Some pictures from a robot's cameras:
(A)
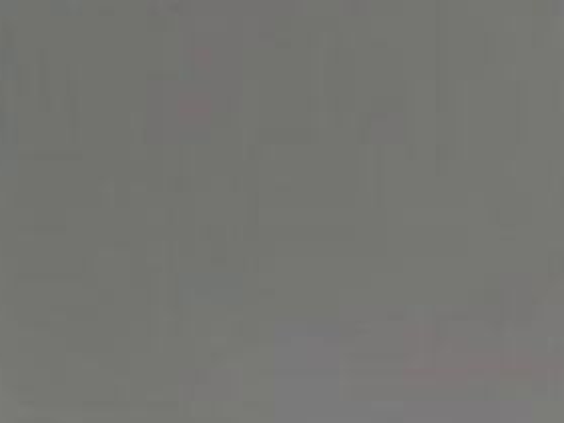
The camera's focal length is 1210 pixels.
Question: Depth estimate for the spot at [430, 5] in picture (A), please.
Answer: Approx. 44.8 cm.

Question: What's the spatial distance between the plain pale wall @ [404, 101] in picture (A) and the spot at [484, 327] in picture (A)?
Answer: Approx. 9.5 cm.

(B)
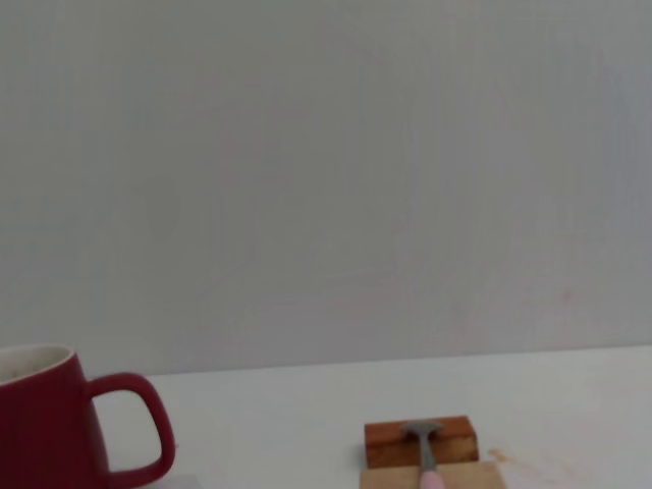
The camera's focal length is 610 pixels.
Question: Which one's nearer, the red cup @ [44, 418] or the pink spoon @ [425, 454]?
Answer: The red cup.

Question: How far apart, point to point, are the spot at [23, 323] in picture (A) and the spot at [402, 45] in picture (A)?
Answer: Approx. 19.1 cm.

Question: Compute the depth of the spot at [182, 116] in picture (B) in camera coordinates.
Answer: Approx. 51.1 cm.

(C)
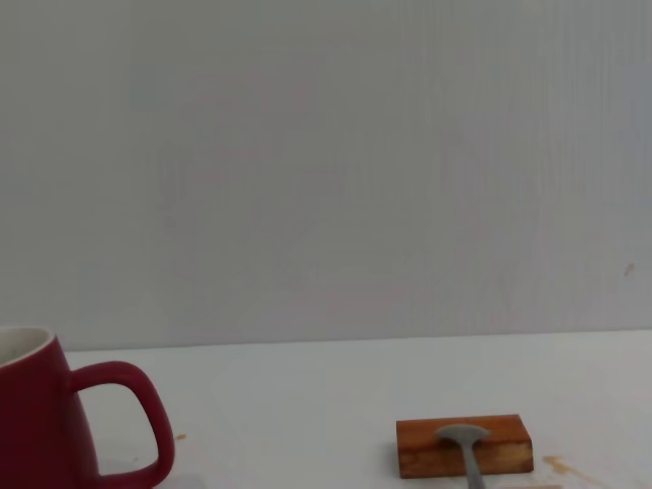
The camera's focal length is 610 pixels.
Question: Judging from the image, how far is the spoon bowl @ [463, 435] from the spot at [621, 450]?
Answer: Approx. 8.3 cm.

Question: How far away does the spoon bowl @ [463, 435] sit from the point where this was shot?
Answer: Approx. 29.0 cm.

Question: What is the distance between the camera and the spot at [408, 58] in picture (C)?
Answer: Approx. 43.6 cm.

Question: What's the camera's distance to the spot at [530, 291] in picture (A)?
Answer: Approx. 46.4 cm.

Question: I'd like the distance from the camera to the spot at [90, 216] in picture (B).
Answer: Approx. 53.3 cm.

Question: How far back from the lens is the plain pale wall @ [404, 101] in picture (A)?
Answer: Approx. 45.8 cm.

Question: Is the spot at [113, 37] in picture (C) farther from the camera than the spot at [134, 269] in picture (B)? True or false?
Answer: False.

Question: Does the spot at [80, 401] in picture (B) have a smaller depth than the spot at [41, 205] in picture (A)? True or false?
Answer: True.

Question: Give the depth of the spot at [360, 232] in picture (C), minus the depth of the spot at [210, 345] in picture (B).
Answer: -7.9 cm.

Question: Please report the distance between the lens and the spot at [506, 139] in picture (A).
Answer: Approx. 45.4 cm.

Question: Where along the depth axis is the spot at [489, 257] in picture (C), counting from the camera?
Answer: Approx. 46.8 cm.

